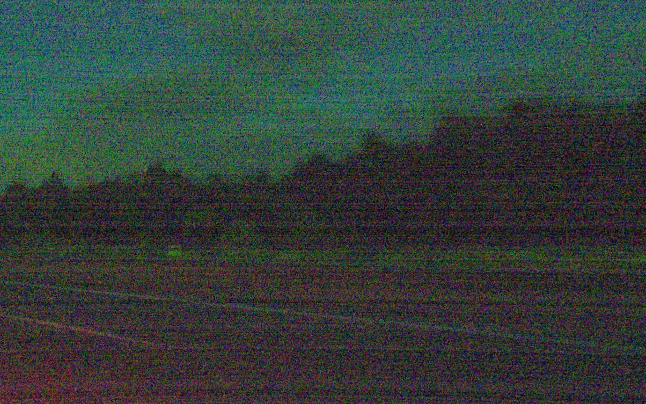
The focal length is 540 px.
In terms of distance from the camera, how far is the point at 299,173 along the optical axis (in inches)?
3117

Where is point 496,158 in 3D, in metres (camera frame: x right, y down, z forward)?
(15.46, -3.74, 50.88)

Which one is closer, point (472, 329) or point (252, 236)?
point (472, 329)

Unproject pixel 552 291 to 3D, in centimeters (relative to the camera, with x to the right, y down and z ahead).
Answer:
(370, 142, 912)

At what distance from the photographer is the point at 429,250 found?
37.5 meters

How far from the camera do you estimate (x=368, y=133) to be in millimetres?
62304

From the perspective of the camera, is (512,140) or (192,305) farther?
(512,140)

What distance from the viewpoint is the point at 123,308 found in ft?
37.4

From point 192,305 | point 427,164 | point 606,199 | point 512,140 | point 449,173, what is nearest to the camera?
point 192,305

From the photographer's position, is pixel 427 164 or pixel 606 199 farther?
pixel 427 164

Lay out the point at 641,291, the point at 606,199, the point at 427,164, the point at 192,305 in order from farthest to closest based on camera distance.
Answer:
the point at 427,164 → the point at 606,199 → the point at 192,305 → the point at 641,291

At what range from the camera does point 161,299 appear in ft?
43.7

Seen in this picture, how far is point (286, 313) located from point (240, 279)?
3.00 metres

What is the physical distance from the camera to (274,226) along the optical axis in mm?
49726

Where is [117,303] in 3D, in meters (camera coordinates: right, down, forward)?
(-4.89, 2.36, 12.22)

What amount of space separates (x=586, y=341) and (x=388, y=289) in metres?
3.93

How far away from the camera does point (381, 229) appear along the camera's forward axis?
54386 mm

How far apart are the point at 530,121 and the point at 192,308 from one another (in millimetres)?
43402

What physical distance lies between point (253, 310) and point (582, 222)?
101ft

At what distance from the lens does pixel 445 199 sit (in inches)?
1943

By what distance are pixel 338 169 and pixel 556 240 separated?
35691 mm

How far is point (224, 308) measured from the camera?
1139 cm

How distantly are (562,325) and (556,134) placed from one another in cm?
4012
